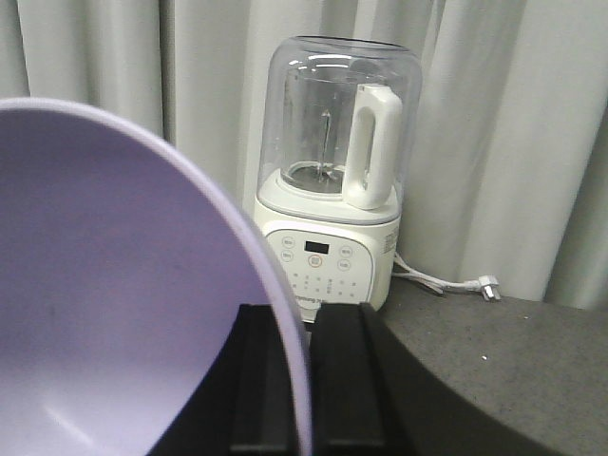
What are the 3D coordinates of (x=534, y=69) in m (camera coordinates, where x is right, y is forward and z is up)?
(0.319, 0.652, 0.198)

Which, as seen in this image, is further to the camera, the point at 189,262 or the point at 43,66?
the point at 43,66

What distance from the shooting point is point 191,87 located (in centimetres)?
72.0

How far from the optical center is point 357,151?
1.927 feet

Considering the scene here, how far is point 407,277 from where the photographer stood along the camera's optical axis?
2.511ft

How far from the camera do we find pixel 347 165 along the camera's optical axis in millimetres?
600

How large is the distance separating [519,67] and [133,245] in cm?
65.3

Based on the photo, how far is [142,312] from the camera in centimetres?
16.3

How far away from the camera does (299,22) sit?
2.159 ft

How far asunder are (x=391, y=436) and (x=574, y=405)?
59.7cm

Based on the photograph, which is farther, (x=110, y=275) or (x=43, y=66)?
(x=43, y=66)

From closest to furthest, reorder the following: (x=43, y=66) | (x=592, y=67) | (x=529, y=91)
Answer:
(x=592, y=67), (x=529, y=91), (x=43, y=66)

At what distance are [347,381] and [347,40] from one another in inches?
24.02

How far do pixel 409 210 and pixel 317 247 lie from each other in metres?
0.23

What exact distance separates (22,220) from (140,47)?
0.64m

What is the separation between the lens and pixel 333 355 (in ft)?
0.32

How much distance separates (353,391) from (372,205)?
0.50 meters

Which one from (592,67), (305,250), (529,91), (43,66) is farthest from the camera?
(43,66)

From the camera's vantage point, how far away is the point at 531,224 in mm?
710

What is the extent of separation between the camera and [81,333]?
0.546ft

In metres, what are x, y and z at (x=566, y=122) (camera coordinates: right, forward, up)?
(0.363, 0.652, 0.126)

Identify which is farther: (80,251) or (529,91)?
(529,91)

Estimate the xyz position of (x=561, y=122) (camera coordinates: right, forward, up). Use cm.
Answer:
(35.7, 65.4, 12.7)
